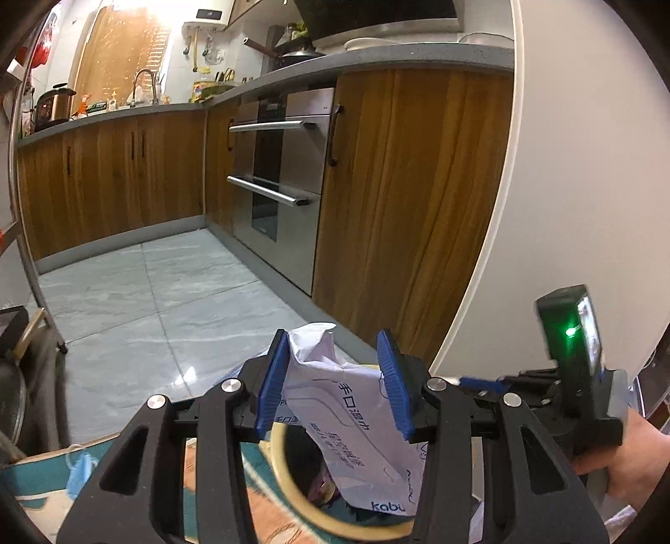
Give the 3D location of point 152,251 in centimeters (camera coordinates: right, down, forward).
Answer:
(-96.8, -12.5, 114.6)

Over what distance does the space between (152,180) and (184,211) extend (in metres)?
0.293

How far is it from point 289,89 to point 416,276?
2.144 feet

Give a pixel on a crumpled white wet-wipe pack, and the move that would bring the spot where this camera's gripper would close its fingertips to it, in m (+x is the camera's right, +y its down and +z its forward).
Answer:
[348,423], offset (0.009, 0.042, -0.013)

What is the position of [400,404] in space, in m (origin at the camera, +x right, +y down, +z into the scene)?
(0.023, 0.043, 0.076)

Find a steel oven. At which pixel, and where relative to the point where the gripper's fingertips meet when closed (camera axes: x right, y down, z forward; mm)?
(272, 184), offset (-193, -328, 660)

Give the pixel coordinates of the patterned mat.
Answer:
[271,511]

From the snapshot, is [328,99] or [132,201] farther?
[132,201]

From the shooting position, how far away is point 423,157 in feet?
1.354

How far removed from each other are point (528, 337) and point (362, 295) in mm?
407

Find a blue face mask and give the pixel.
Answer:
[82, 477]

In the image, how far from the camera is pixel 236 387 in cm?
7.4

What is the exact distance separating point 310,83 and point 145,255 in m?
1.149

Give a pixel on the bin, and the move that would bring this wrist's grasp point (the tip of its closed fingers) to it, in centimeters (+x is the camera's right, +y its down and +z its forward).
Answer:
(281, 465), offset (-5.5, 17.2, 9.0)

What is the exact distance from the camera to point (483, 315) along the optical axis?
300 millimetres

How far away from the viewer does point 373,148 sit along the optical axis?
0.485 metres

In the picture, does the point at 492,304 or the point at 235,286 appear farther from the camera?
the point at 235,286

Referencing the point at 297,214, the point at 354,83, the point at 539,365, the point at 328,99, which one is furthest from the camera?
the point at 297,214

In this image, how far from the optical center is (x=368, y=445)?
0.113m

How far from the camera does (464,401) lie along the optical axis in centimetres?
6.5

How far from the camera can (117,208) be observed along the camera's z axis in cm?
101.7

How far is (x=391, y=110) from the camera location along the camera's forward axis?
0.425 metres
